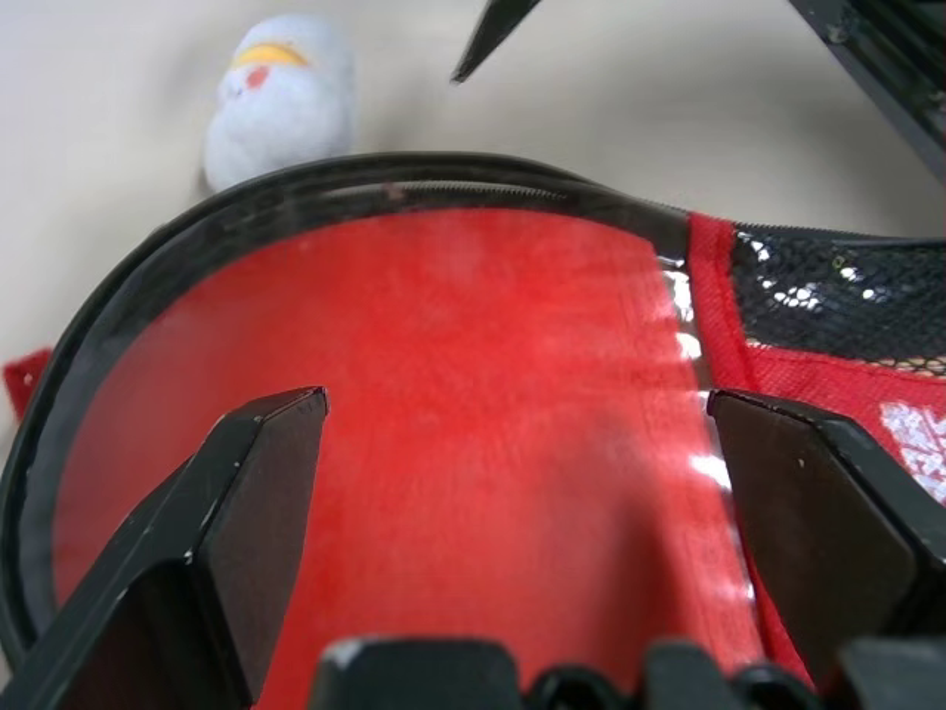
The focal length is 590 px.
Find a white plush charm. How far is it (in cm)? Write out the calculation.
Pixel: (284, 114)
Edge pixels: (219, 102), (354, 102)
Size in the image = 354 - 219 = 135 px
Real size ≈ 4.2 cm
Depth = focal length * real size / size in the image = 590 * 4.2 / 135 = 18.4 cm
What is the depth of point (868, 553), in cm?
6.4
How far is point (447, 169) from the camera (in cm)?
17.2
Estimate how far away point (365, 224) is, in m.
0.168
